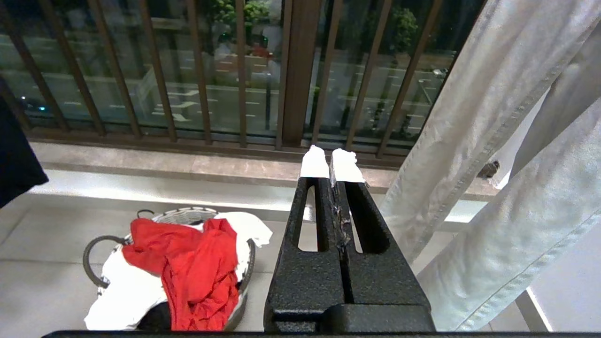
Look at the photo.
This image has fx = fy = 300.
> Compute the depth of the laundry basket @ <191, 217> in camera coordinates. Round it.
Estimated at 30 in.
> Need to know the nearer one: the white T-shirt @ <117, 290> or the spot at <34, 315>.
The closer one is the white T-shirt @ <117, 290>.
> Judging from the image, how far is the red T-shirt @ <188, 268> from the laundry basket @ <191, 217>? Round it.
roughly 5 in
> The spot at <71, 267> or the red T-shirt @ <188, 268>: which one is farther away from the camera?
The spot at <71, 267> sits farther back.
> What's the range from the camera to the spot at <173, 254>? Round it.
Its depth is about 28 in.
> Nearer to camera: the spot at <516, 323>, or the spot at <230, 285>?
It's the spot at <230, 285>.
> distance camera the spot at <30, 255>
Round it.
Roughly 45 in from the viewpoint.
